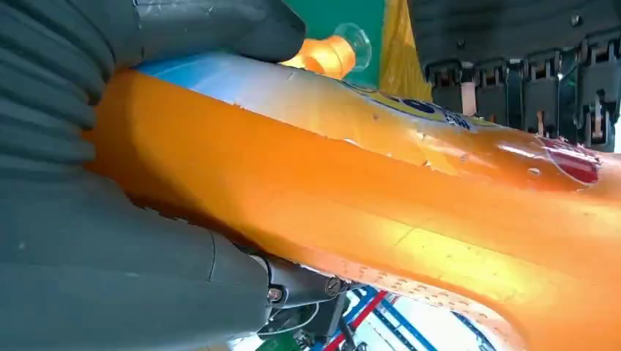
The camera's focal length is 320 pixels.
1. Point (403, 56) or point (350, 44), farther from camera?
Point (403, 56).
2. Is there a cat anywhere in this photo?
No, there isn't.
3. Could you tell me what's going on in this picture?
Dark gripper fingers are holding a shiny orange object with a printed label, with a green surface and assorted other items behind it.
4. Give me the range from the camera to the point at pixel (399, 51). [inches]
19.7 inches.
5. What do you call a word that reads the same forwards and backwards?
A palindrome
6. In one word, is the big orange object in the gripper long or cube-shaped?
Long
